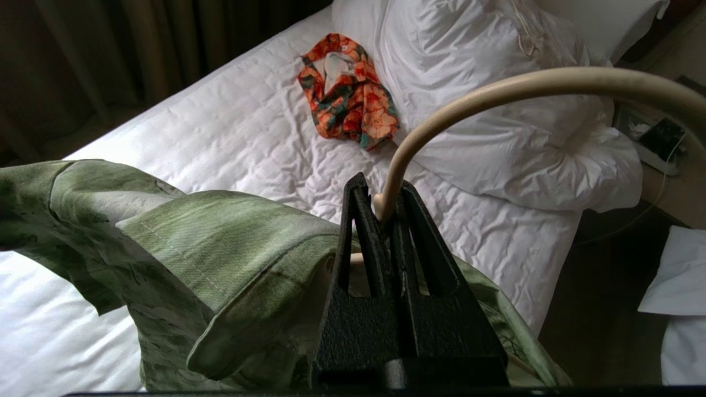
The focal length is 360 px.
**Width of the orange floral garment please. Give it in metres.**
0.226 m

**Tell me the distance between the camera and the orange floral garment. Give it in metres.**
1.015 m

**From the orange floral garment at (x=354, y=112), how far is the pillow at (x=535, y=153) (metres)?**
0.517 m

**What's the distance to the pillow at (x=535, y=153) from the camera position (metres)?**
0.977 m

